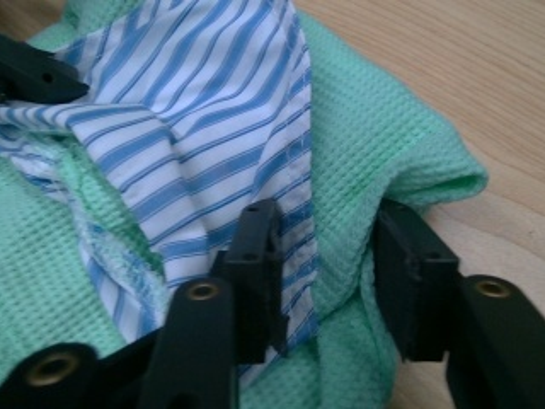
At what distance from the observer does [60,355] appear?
0.06 meters

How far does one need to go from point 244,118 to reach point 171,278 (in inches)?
1.91

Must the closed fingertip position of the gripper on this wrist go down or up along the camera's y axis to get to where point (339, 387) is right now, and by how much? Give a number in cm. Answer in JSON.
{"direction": "down", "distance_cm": 3.2}

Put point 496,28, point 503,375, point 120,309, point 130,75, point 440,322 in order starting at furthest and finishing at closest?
point 496,28
point 130,75
point 120,309
point 440,322
point 503,375

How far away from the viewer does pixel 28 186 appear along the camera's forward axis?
107mm

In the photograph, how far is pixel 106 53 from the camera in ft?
0.41

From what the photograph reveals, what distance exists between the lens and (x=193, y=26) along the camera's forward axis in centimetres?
12.1

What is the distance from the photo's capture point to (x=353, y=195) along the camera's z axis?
92 millimetres

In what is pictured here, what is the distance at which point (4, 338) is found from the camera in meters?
0.09

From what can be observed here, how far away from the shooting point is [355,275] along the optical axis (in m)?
0.09

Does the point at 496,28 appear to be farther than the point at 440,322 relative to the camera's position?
Yes

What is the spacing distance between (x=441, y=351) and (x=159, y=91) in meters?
0.10

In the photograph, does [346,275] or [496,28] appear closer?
[346,275]

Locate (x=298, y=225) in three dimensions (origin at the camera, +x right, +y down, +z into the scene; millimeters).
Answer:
(7, 5, 92)

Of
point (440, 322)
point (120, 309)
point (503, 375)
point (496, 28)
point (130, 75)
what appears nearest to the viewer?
point (503, 375)

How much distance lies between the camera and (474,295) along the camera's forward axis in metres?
0.06

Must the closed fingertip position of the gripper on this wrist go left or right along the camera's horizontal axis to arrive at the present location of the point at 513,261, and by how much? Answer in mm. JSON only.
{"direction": "right", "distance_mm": 57}

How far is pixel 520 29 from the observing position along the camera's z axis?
0.14m

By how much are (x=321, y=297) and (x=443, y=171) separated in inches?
1.62

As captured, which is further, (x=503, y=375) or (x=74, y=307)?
(x=74, y=307)

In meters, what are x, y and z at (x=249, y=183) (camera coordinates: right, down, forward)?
(-0.006, -0.006, 0.100)

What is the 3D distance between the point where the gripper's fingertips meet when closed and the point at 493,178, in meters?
0.06

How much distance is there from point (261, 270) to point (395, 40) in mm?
120

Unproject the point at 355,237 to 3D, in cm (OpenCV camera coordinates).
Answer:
(1.9, 0.8, 8.6)

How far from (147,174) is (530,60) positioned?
0.472 ft

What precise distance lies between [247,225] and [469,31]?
0.13 meters

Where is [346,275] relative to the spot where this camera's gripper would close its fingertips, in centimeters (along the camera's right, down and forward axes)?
(0.2, 1.0, -2.6)
